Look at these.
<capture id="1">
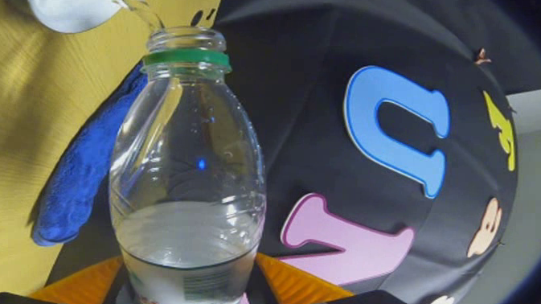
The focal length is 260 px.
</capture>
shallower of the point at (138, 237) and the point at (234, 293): the point at (138, 237)
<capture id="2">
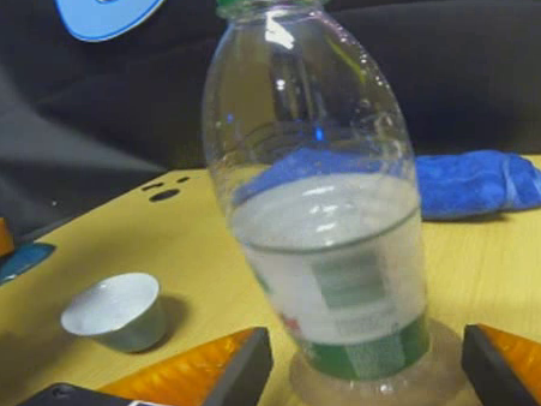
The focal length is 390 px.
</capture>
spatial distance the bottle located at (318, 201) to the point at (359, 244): 19 millimetres
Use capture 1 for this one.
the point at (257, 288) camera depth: 104 millimetres
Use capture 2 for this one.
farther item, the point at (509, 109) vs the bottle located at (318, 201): the point at (509, 109)
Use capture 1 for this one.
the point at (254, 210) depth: 93 millimetres
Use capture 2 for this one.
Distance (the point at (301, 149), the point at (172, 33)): 511 millimetres
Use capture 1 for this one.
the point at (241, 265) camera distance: 95 millimetres
